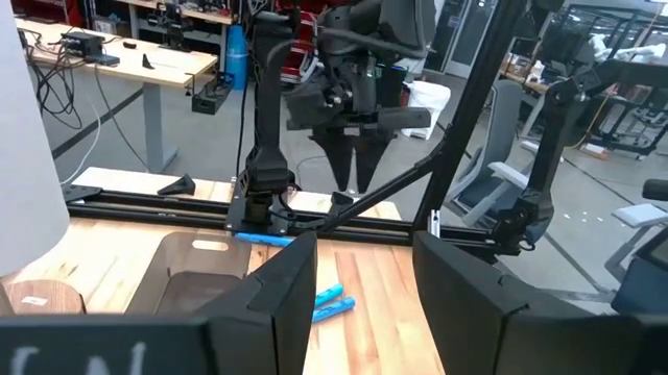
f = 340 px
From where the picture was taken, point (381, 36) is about 33.3 cm away.
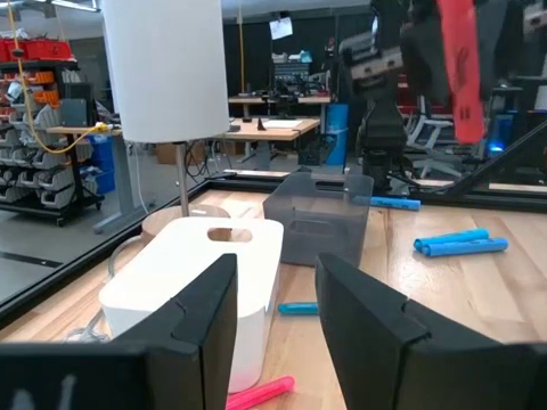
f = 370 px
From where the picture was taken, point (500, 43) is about 27.5 cm away.
